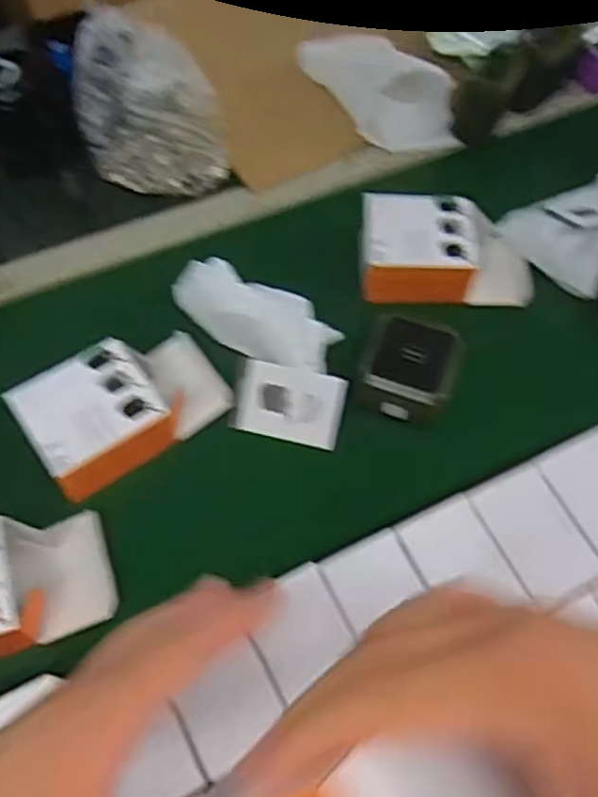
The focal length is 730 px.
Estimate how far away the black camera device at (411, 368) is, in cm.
72.2
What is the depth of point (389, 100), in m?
0.858
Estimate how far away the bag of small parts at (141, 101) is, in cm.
86.0
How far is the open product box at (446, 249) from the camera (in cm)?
79.0
